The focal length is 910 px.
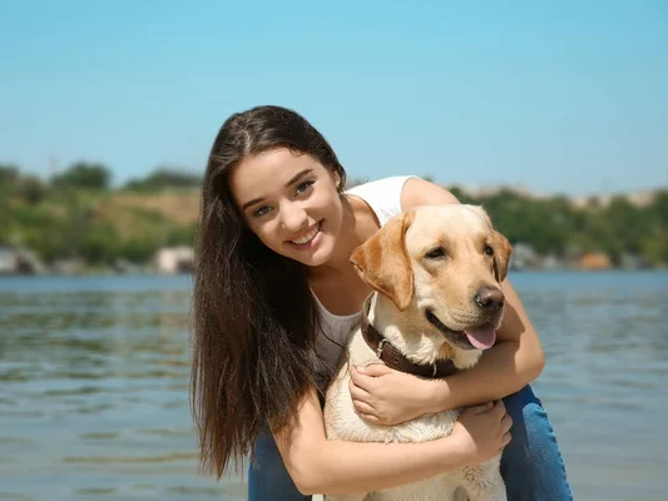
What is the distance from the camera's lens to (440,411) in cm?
337

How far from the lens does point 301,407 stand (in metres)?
3.65

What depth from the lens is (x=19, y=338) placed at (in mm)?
15863

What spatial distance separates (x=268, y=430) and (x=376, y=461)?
2.74ft

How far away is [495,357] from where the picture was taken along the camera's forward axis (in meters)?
3.43

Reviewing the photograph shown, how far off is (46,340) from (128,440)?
371 inches

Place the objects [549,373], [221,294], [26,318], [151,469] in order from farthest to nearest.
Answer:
1. [26,318]
2. [549,373]
3. [151,469]
4. [221,294]

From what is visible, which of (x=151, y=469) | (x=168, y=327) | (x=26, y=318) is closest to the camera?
(x=151, y=469)

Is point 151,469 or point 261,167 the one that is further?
point 151,469

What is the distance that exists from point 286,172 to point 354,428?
1.03 m

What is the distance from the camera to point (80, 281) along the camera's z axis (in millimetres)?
74173

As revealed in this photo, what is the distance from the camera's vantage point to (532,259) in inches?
2452

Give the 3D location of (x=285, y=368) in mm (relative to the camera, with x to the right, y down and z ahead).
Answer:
(-202, 489, 3742)

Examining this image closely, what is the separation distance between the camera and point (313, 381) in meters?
3.78

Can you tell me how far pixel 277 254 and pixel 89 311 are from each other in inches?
901

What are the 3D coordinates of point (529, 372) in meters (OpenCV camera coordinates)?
(0.75, 0.47, 3.49)

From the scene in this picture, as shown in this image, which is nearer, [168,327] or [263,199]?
[263,199]

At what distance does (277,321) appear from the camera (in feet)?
12.8

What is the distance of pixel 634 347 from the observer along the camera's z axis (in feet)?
44.0

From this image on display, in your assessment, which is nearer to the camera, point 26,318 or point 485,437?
point 485,437

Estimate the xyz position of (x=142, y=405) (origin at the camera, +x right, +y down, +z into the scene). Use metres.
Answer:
(-1.79, 1.44, 8.46)

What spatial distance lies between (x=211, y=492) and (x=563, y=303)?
919 inches

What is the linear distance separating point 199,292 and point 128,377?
7.03 metres
